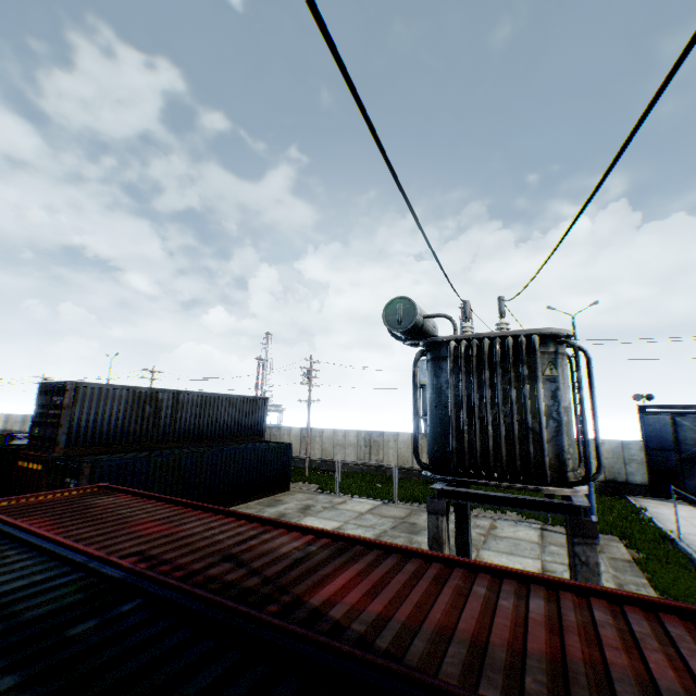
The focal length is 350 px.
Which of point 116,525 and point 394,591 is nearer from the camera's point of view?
point 394,591

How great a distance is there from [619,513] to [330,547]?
19720 mm

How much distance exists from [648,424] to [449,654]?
28968 millimetres

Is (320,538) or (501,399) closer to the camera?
(320,538)

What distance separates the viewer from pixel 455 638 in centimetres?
316

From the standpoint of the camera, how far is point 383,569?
4.55m

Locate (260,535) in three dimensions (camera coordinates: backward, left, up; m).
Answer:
(-5.75, 1.45, -3.10)

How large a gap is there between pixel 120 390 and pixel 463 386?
52.7ft

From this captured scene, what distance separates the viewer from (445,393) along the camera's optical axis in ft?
23.1

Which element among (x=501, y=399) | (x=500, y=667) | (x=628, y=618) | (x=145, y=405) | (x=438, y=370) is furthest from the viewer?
(x=145, y=405)

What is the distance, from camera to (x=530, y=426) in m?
5.77

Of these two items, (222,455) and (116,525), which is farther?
(222,455)

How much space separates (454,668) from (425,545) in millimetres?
12040

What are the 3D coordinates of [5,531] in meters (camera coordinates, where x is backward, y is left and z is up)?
(-5.36, 5.27, -2.82)

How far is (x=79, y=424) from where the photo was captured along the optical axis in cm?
1463

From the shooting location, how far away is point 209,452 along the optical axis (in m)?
17.2

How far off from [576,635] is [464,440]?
3107mm

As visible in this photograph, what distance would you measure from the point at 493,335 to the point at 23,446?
75.1 feet

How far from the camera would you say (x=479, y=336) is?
680 centimetres

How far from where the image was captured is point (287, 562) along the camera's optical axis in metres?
4.68

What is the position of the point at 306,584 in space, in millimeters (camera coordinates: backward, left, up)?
(-4098, 493, -2785)

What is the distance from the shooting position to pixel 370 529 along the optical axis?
1526 cm

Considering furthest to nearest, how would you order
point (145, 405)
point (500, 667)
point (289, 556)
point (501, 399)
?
point (145, 405) → point (501, 399) → point (289, 556) → point (500, 667)
